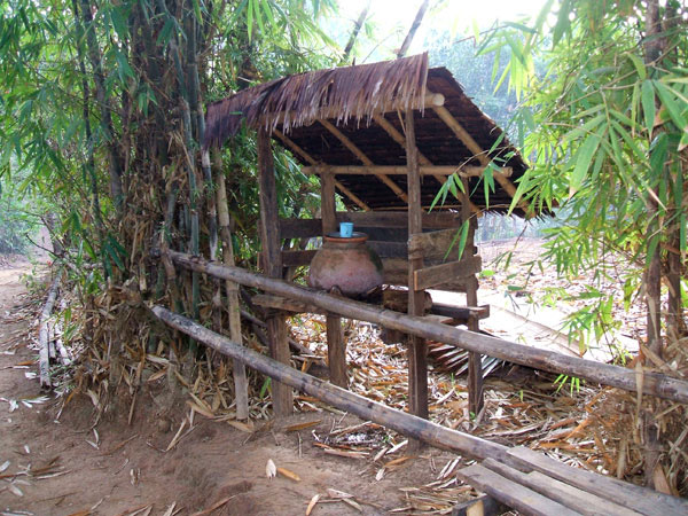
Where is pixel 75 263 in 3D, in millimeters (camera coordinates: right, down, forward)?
(-2305, 44, 4977)

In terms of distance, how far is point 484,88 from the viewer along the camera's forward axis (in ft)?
54.7

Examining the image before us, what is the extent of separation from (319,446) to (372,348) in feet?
8.30

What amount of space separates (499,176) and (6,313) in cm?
749

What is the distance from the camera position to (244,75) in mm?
4816

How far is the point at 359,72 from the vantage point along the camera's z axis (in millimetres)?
2988

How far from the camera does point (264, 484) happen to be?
130 inches

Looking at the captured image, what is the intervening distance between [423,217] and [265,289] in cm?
132

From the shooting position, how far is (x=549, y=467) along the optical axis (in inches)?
85.8

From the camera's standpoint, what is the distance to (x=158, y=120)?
4.38m

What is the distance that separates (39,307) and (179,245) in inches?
191

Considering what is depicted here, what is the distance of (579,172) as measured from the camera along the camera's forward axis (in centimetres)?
154

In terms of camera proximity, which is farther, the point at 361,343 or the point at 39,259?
the point at 39,259

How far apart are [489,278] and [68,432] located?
7.50 m

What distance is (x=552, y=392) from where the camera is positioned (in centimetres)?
492

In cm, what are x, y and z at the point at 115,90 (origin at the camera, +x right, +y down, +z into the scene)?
(-179, -132, 455)

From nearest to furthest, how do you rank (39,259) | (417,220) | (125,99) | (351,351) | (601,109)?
(601,109) → (417,220) → (125,99) → (351,351) → (39,259)

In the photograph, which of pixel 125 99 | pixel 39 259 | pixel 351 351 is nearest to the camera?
pixel 125 99

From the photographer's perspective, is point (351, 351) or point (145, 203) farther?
point (351, 351)

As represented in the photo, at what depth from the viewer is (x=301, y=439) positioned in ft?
12.6

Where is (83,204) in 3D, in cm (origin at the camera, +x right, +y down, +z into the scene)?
(-215, -44, 477)

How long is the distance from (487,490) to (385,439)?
175cm

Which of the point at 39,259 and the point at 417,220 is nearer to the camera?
the point at 417,220
